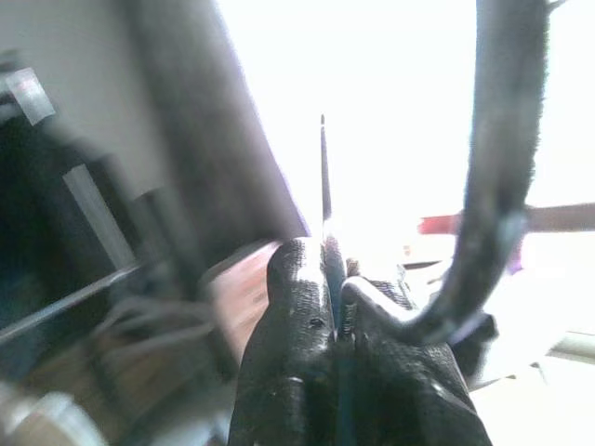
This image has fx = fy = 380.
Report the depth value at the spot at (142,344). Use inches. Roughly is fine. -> ~35 inches
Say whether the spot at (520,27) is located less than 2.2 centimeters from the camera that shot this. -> nope
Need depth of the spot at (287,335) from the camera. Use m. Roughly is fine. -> ~0.06 meters
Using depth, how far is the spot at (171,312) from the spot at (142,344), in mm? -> ~121 millimeters
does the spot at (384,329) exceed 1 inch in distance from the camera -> yep
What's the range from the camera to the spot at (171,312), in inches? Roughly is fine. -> ~34 inches
